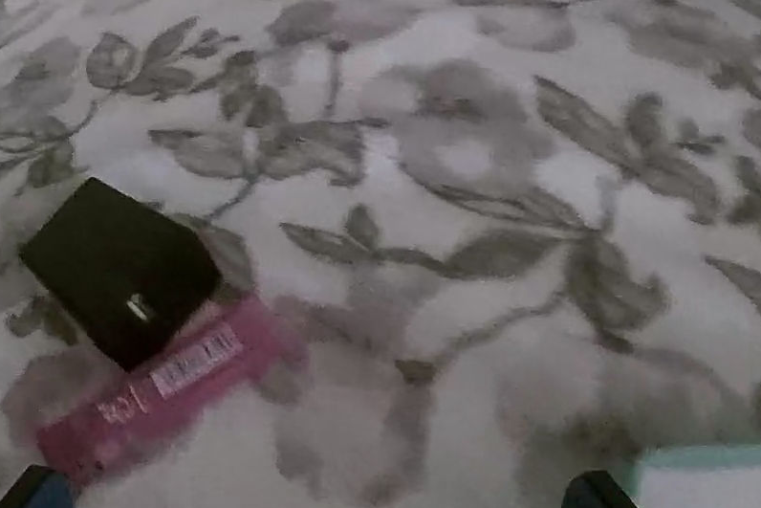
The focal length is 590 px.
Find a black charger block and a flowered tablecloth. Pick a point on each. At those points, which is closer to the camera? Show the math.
Black charger block: at (120, 271), depth: about 15.8 cm
Flowered tablecloth: at (398, 218), depth: about 18.3 cm
Compare the depths: 15.8 < 18.3
Answer: black charger block
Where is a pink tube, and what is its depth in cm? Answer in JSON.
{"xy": [163, 390], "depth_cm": 15.8}
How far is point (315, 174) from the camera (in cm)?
19.6
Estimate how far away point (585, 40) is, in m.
0.213
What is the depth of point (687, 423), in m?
0.138
